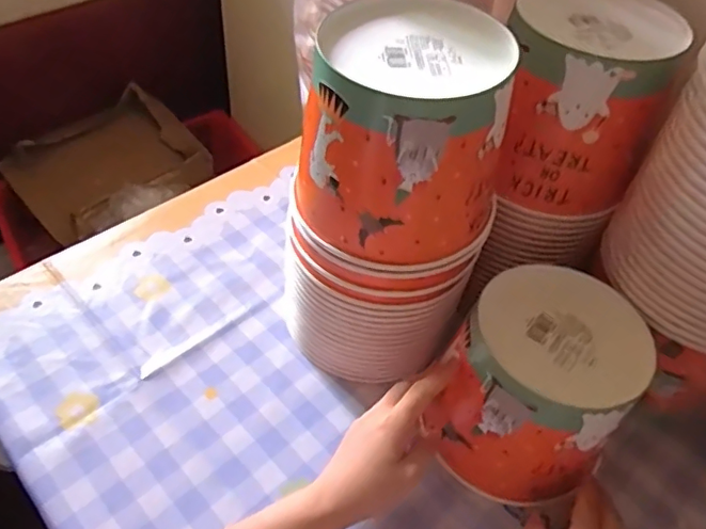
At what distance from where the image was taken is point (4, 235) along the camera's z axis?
3.401ft

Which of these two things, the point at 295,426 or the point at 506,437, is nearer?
the point at 506,437

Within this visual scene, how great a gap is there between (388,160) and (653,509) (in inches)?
14.69

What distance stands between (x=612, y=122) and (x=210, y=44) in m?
0.837

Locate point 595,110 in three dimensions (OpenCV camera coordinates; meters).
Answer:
(0.177, -0.113, 0.448)

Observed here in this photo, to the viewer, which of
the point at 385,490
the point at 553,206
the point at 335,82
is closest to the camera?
the point at 335,82

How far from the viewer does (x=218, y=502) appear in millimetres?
466

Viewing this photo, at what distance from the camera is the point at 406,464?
0.420 meters

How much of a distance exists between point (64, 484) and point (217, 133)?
0.853m

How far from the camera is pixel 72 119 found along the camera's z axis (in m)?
1.011

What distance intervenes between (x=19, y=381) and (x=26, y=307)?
83 mm

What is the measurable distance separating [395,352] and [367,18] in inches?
11.25

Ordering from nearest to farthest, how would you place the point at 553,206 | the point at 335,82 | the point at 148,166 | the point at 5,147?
the point at 335,82, the point at 553,206, the point at 5,147, the point at 148,166

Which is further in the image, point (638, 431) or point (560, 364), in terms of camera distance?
point (638, 431)

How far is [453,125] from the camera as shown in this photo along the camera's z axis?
367 mm

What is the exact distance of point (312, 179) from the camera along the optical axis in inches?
17.12

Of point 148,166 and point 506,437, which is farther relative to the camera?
point 148,166

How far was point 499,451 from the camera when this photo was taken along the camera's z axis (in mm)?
461

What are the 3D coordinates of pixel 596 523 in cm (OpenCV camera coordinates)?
(17.6, 18.9, 43.8)

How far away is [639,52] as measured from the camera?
0.455 meters

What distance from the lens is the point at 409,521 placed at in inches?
18.36

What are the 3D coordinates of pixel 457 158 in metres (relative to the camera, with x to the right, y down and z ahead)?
(0.067, -0.068, 0.387)

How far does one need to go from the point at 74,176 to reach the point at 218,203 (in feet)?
1.655
